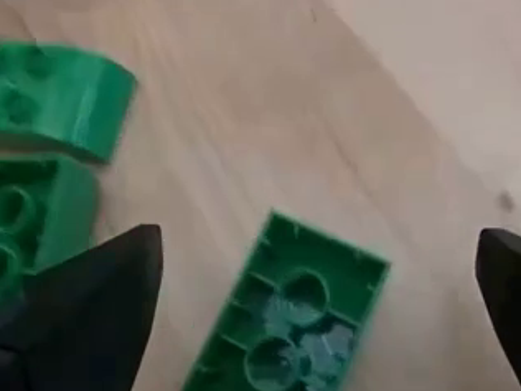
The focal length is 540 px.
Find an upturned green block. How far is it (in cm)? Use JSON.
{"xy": [287, 329], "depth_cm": 12.2}
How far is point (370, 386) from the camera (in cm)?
13.3
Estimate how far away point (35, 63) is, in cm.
16.8
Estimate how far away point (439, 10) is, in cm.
17.4
